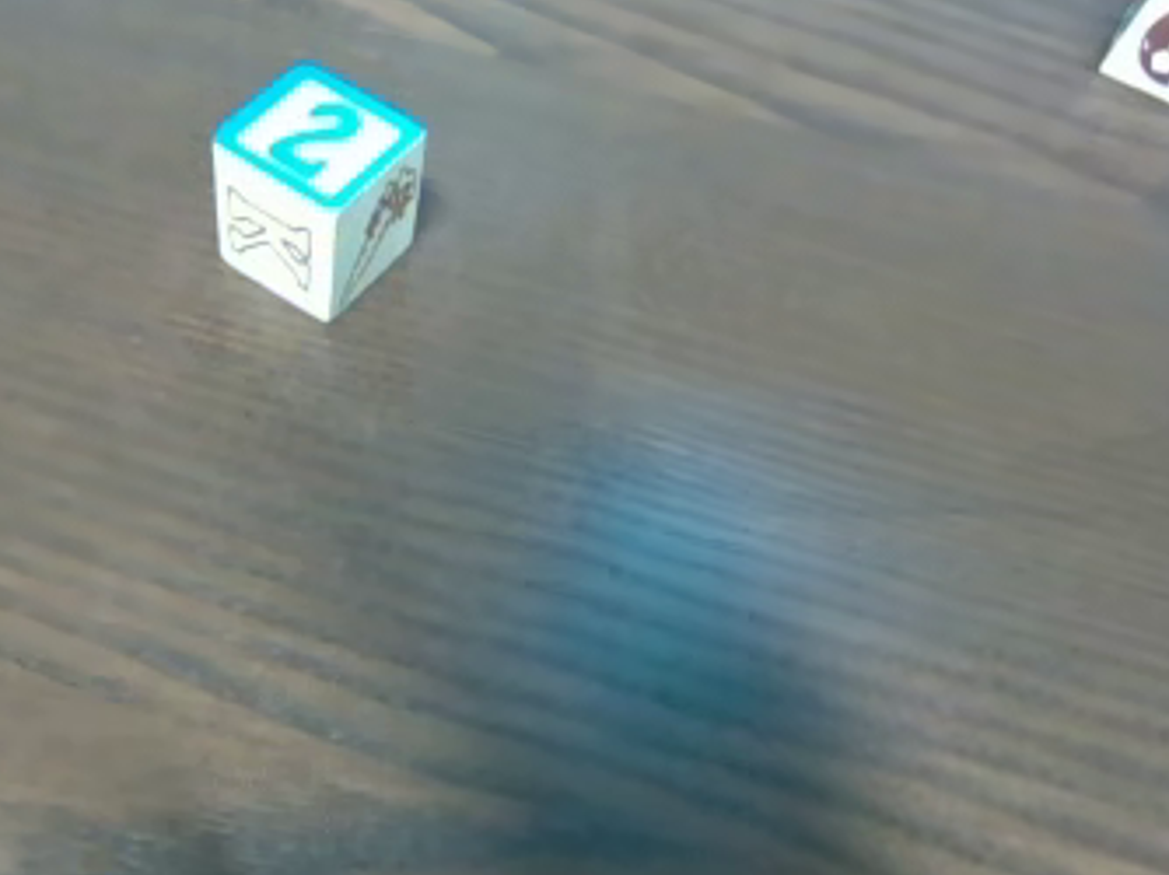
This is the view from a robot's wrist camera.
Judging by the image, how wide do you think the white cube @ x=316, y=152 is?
4.3 cm

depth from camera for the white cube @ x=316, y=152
20.6 cm

